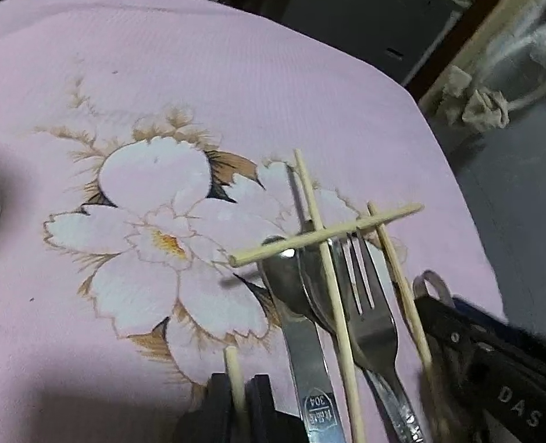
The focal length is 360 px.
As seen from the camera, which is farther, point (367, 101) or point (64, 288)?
point (367, 101)

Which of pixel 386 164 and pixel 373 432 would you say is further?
pixel 386 164

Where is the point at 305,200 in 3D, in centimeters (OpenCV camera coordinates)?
(1.8, -1.2, 19.6)

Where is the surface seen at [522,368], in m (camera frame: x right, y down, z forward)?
(0.095, 0.048, 0.102)

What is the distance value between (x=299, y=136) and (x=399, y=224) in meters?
0.086

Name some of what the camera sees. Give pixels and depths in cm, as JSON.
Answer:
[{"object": "pink flowered cloth", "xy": [59, 63], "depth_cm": 18.1}, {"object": "spoon", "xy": [284, 276], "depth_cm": 15.3}, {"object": "wooden chopstick", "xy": [234, 375], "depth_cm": 11.6}, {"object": "fork", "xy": [371, 307], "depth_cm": 16.0}]

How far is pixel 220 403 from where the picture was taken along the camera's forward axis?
9.2cm

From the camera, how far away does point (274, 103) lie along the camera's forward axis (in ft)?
0.799

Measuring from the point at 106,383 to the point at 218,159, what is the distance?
0.119 metres

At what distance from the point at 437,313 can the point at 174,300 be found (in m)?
0.127

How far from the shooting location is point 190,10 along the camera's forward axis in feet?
0.956

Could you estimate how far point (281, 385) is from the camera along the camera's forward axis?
12.3 cm

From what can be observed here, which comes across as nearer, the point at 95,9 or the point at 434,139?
the point at 95,9

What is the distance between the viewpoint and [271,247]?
153 millimetres

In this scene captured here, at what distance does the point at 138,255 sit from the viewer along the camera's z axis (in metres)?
0.133

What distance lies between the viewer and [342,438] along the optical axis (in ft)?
0.381

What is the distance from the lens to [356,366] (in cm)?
14.1

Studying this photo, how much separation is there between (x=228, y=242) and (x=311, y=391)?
0.071m
